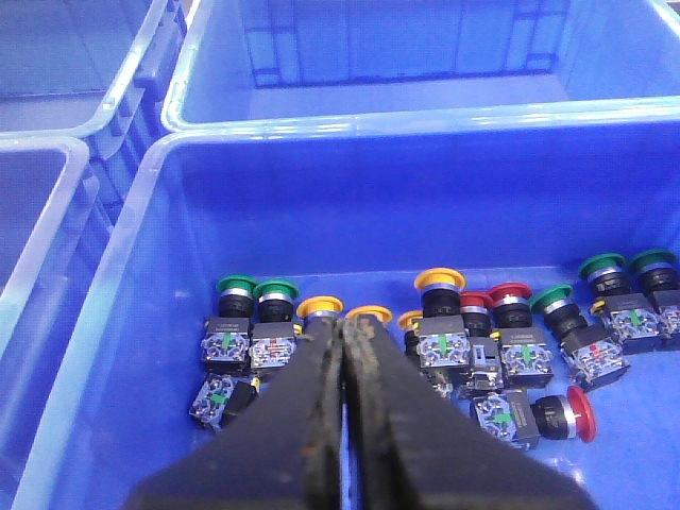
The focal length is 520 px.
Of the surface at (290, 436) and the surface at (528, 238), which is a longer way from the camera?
The surface at (528, 238)
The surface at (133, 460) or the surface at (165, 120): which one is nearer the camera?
The surface at (133, 460)
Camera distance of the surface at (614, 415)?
381 mm
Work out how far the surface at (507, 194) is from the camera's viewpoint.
402 mm
